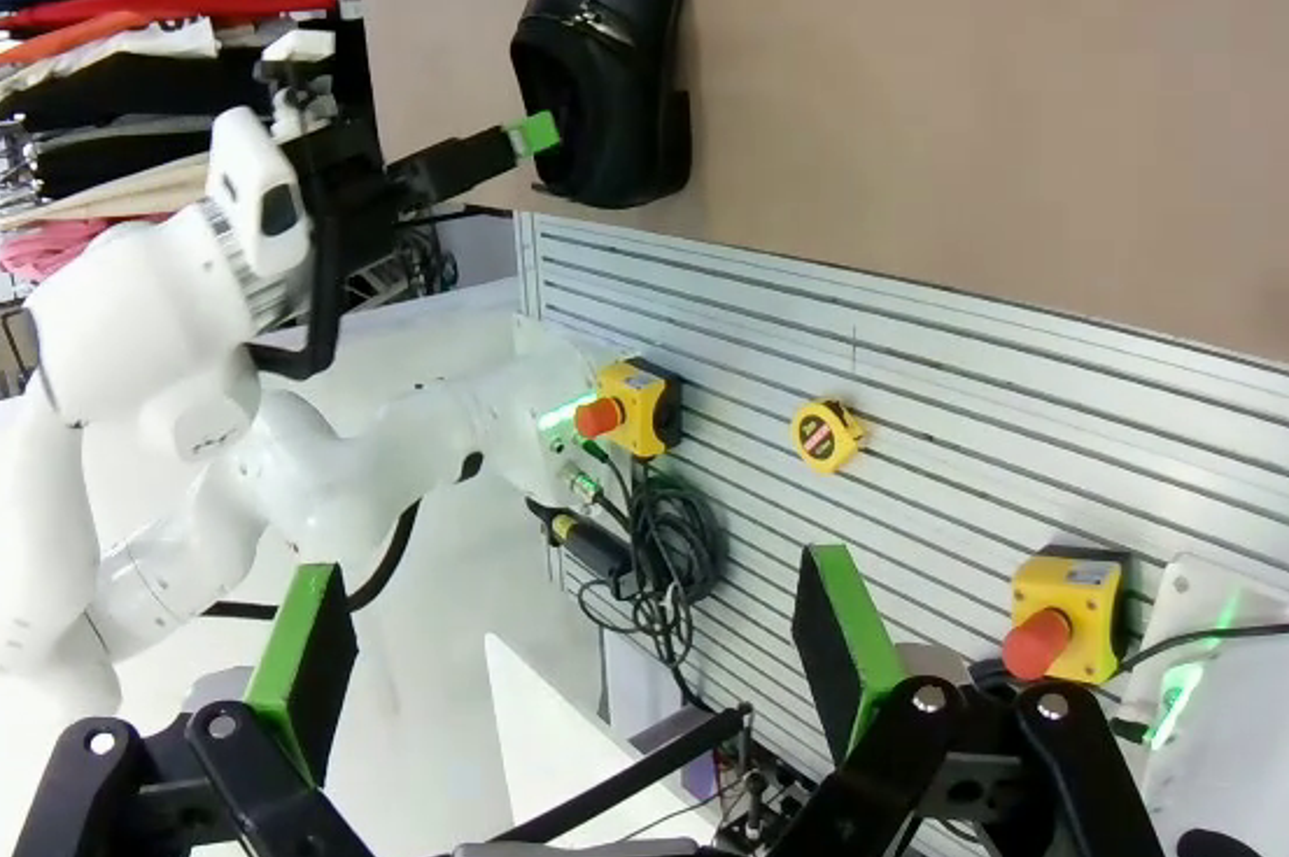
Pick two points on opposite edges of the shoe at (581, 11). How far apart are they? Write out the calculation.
True size ≈ 10.1 cm
Opposite edges: (524, 13), (680, 9)
Size in pixels = √((680 - 524)² + (13 - 9)²) = 156 px
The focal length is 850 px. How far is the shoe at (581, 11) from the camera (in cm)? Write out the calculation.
Depth = focal length × true size / size in pixels = 850 × 10.1 / 156 = 55.0 cm
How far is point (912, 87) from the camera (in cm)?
40.8
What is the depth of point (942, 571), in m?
0.623
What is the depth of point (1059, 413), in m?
0.508
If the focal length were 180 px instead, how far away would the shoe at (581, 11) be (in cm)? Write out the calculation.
Depth = focal length × true size / size in pixels = 180 × 10.1 / 156 = 11.7 cm
